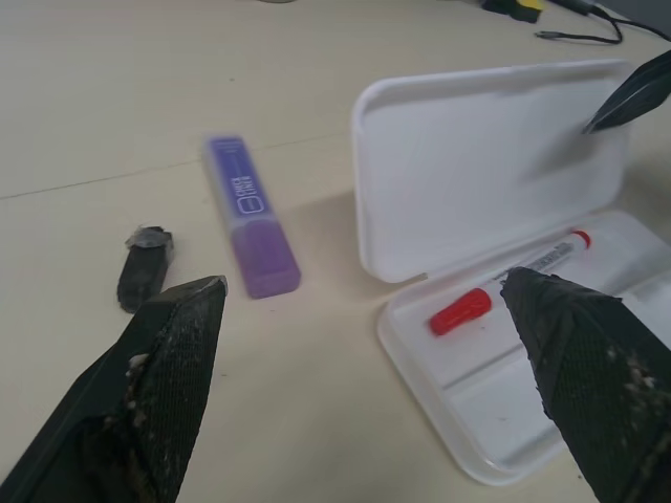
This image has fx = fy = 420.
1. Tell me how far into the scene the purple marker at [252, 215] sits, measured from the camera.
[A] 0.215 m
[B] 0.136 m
A
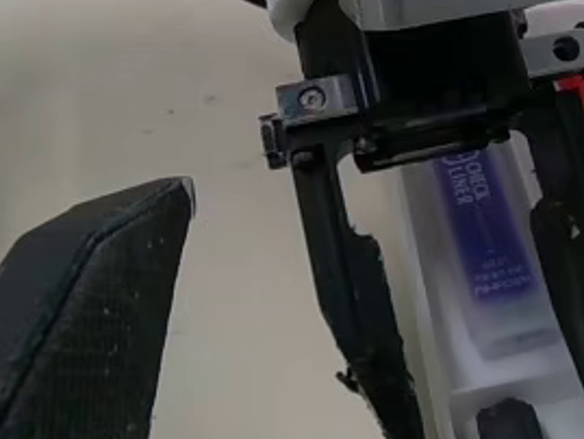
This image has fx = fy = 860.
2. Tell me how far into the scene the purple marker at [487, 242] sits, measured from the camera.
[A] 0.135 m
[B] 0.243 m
B
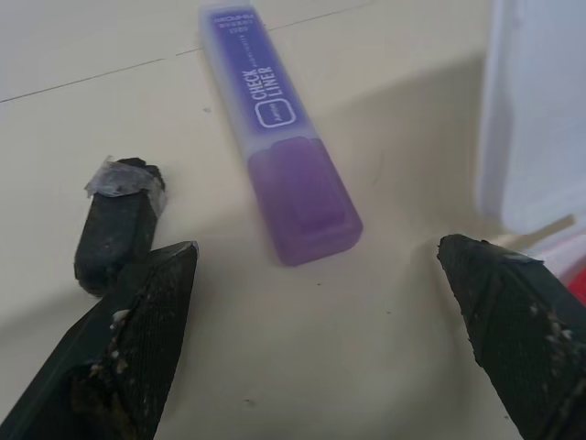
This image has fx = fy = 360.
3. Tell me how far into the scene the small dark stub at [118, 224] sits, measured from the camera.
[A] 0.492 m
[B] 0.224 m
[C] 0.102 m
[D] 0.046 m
C
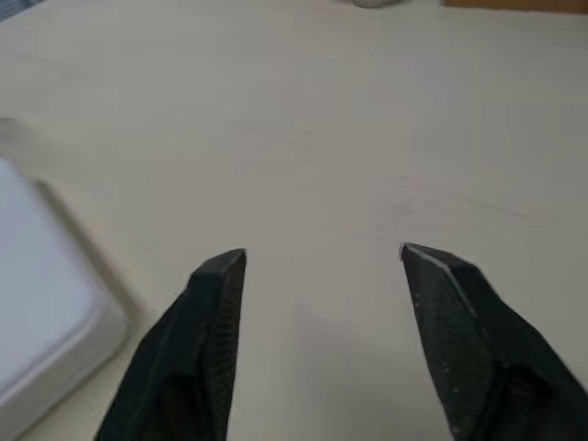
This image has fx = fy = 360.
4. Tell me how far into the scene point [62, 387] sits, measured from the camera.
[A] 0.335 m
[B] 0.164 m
B
